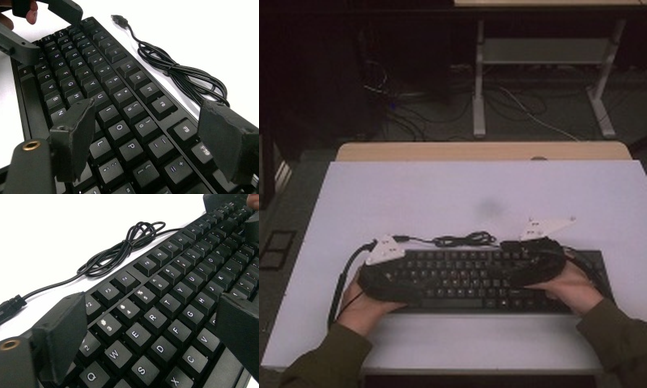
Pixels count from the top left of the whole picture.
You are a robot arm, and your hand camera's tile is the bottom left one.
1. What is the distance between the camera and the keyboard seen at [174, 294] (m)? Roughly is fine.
0.15 meters.
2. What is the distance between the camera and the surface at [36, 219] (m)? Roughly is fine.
0.23 meters.
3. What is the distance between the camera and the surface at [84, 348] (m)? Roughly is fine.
0.11 meters.
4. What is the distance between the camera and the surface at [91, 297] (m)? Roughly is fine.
0.14 meters.
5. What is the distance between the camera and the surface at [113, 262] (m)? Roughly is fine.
0.18 meters.
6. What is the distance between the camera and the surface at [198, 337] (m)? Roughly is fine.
0.12 meters.
